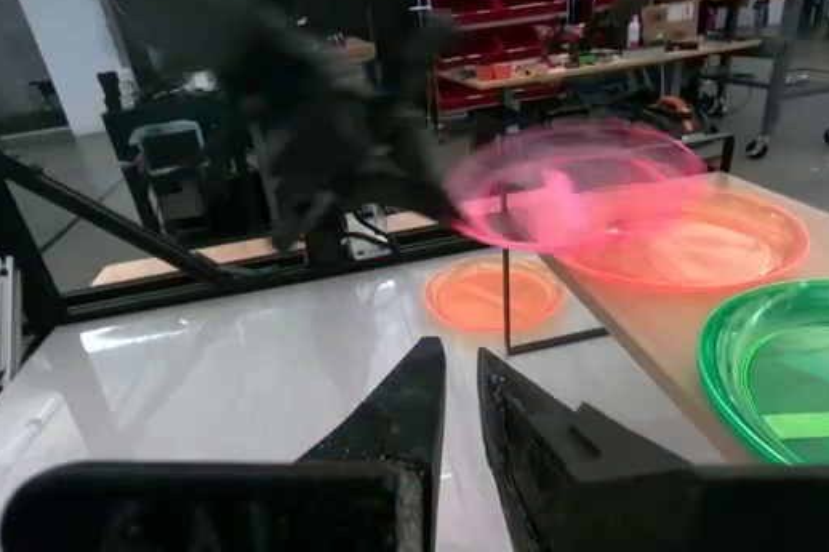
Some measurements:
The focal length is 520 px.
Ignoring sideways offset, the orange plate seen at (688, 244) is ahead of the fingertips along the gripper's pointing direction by twenty centimetres.
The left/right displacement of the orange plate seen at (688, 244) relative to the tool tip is sixteen centimetres right.
